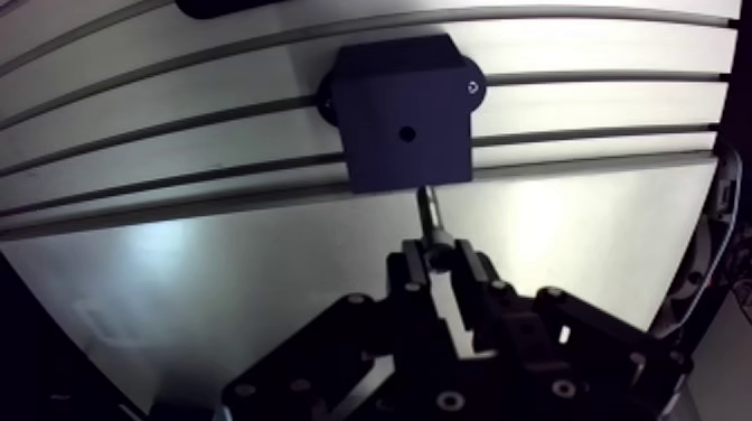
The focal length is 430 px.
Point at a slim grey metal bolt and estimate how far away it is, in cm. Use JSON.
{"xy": [428, 216], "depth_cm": 18.7}
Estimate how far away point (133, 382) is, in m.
0.57
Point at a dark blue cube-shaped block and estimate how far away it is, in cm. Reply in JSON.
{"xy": [392, 100], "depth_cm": 22.6}
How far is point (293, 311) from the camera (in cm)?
44.0
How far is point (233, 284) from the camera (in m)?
0.41
